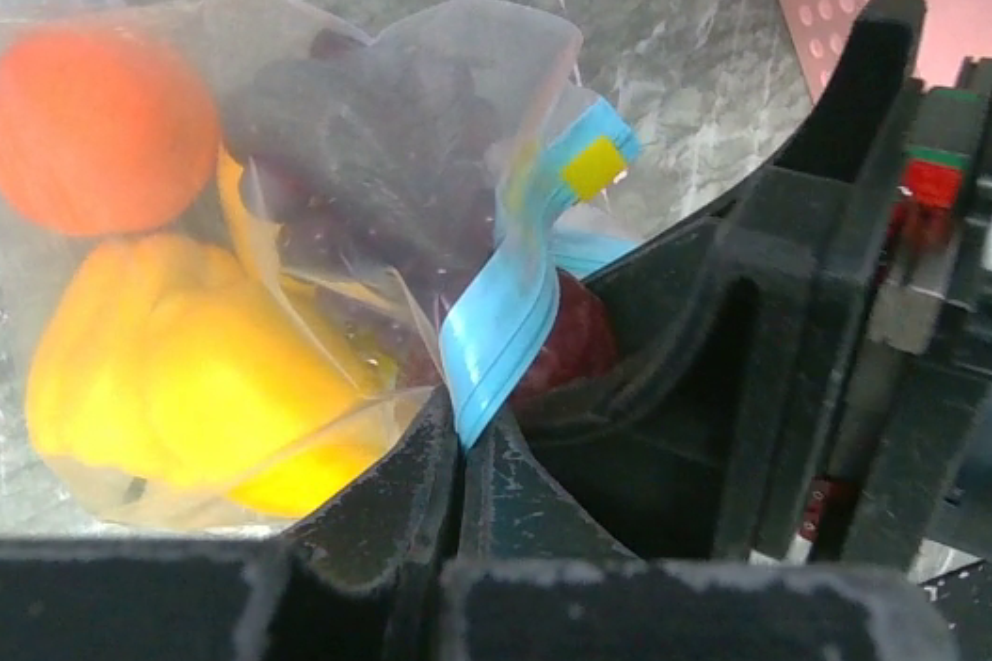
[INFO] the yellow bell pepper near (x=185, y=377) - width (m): 0.07
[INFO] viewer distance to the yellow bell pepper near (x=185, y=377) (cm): 24
